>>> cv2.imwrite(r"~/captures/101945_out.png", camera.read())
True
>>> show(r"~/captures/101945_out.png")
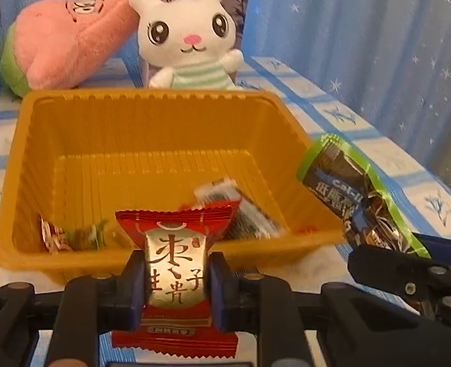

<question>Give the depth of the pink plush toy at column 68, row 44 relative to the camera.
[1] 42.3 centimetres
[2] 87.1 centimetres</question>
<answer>1</answer>
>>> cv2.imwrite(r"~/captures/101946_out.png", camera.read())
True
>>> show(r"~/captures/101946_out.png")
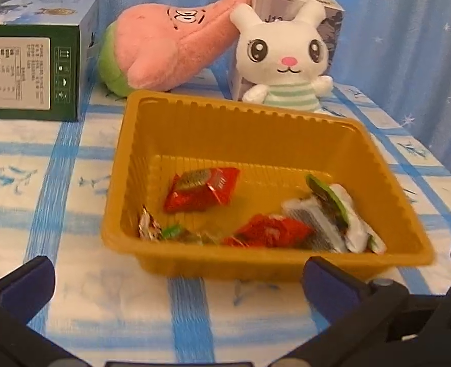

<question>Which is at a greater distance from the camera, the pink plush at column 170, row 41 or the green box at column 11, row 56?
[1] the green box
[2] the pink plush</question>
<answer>2</answer>
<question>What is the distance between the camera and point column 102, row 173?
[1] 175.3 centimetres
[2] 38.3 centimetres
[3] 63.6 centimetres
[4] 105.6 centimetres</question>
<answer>2</answer>
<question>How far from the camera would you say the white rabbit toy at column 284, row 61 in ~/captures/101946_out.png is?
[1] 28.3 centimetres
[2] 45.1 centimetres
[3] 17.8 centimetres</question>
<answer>2</answer>
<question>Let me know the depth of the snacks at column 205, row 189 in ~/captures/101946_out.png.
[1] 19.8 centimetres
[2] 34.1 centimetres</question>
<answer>2</answer>
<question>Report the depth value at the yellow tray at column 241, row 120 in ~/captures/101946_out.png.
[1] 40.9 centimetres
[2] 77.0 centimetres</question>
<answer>1</answer>
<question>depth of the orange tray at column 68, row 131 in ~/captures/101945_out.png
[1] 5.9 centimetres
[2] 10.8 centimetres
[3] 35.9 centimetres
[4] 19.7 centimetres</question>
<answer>3</answer>
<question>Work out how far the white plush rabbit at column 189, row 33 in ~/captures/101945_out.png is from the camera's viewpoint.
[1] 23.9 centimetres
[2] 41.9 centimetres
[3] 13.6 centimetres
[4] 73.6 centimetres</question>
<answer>2</answer>
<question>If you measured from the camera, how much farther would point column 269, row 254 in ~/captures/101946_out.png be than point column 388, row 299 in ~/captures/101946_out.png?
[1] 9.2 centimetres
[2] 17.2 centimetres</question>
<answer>2</answer>
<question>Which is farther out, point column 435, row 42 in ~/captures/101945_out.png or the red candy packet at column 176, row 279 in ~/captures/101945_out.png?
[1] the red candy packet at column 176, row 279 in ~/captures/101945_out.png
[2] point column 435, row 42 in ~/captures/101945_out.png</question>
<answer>2</answer>
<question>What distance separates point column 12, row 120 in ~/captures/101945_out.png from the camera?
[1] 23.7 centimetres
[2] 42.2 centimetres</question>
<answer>2</answer>
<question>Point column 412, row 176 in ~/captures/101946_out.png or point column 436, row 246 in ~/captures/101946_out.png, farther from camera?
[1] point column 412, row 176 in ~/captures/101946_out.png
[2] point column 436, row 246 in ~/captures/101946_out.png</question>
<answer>1</answer>
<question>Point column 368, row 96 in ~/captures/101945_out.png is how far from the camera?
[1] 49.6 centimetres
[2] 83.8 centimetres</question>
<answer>2</answer>
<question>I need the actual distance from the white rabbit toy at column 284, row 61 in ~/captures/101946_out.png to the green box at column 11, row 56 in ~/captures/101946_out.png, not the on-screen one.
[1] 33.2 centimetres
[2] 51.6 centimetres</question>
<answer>1</answer>
